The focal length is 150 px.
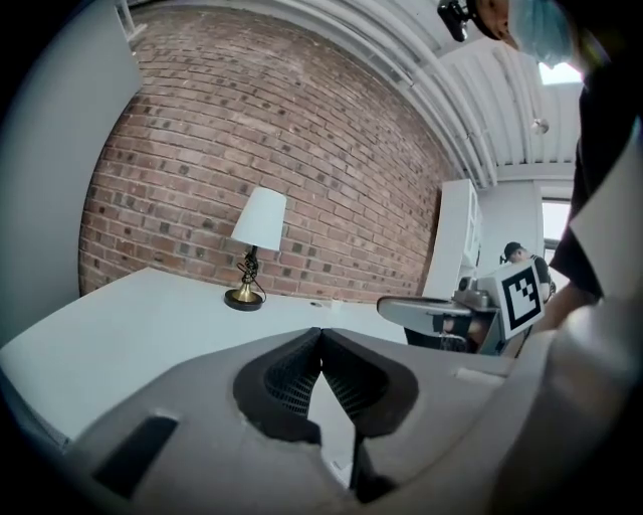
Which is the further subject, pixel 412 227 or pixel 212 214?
pixel 412 227

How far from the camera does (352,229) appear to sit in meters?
0.792

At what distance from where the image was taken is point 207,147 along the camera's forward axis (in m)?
0.440

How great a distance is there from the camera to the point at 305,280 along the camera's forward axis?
0.710 m

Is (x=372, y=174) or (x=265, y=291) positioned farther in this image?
(x=372, y=174)

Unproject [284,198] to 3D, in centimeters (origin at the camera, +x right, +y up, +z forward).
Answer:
(-11.9, 17.7, 46.1)

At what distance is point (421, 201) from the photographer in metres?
1.072

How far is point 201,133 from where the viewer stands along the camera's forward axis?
415 millimetres

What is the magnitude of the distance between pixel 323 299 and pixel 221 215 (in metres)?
0.604

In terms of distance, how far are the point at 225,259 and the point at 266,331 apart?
0.350 metres

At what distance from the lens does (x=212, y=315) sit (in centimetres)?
33.7

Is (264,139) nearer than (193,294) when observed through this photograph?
No

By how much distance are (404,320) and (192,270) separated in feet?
2.253

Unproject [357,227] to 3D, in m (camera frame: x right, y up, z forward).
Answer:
(0.190, 0.143, 0.805)

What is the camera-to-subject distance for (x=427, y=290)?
3.621ft

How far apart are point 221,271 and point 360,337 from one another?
2.039ft

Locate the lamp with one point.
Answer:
[255,244]

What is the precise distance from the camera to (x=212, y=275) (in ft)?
1.720
